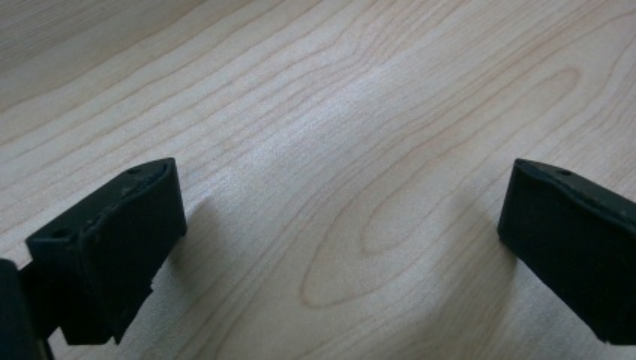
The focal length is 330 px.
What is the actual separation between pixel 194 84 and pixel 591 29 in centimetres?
15.9

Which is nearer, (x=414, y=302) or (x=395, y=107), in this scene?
(x=414, y=302)

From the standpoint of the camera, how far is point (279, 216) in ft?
0.330

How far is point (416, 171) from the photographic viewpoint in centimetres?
10.6

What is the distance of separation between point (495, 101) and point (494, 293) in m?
0.067

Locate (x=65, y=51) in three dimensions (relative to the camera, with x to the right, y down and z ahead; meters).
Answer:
(-0.096, -0.049, 0.123)

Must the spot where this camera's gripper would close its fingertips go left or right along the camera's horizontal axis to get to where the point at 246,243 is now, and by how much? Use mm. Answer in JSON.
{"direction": "left", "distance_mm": 31}

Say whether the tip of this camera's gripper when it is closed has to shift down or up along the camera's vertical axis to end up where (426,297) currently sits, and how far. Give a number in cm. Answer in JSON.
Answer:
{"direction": "down", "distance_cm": 3.1}

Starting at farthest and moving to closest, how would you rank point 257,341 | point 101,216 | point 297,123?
point 297,123 > point 257,341 > point 101,216

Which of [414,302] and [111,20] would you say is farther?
[111,20]

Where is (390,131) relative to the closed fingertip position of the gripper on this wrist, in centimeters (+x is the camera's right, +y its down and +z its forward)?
(1.5, -1.9, 0.0)

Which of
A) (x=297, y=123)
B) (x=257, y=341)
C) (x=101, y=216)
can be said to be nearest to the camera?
(x=101, y=216)

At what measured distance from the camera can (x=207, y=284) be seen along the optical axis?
0.093 m

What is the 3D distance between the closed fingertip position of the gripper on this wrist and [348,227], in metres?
0.017

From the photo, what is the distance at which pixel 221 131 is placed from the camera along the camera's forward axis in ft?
0.364

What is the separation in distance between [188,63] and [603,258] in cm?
13.3

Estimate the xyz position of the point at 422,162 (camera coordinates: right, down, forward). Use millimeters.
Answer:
(34, -6, 108)

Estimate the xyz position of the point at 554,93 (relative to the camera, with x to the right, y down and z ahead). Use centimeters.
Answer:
(8.7, -3.2, 11.9)

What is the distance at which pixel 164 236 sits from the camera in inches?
2.99

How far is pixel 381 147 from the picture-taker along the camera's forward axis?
10.9 centimetres

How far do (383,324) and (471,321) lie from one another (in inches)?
0.98

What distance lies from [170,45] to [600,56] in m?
0.167

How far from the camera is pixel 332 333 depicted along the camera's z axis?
8.9 centimetres

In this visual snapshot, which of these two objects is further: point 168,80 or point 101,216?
point 168,80

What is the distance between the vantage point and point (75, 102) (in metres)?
0.115

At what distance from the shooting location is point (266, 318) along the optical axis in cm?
9.0

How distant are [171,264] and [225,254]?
0.016m
